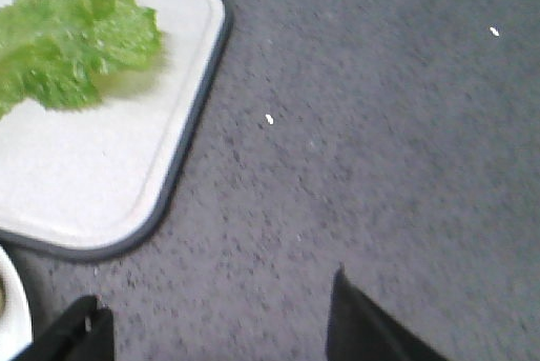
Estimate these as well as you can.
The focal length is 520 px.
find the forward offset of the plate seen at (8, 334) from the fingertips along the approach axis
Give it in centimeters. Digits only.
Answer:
10.0
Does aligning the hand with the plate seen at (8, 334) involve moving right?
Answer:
no
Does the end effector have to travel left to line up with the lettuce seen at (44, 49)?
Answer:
yes
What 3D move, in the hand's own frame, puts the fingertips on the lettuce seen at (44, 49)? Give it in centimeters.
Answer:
left by 10.9, up by 3.7 and forward by 24.1
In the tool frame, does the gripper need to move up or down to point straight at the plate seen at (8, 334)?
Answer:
down
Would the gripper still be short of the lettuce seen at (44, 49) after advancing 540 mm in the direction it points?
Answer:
no
